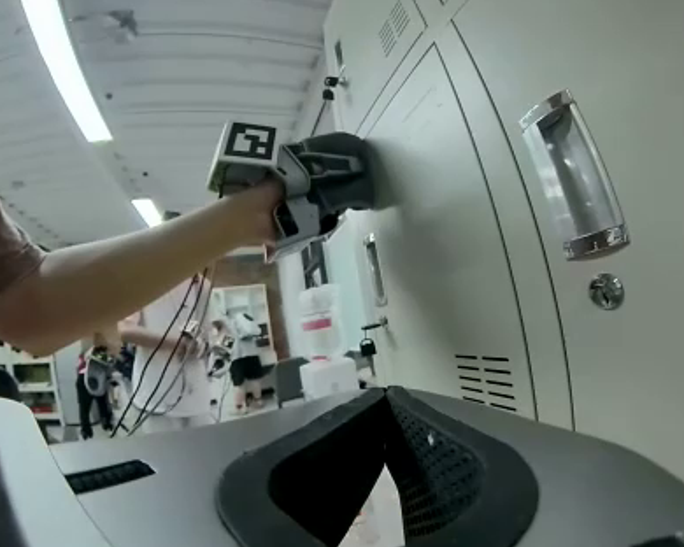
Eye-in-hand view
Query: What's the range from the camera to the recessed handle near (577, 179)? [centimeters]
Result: 11.7 cm.
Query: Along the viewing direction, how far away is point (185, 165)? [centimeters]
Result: 257.1 cm.
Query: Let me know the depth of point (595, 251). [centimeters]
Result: 11.3 cm.
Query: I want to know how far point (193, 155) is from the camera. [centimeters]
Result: 245.0 cm.
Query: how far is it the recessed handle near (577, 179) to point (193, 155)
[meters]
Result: 3.089 m.
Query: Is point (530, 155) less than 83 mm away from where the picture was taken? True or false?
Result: False.
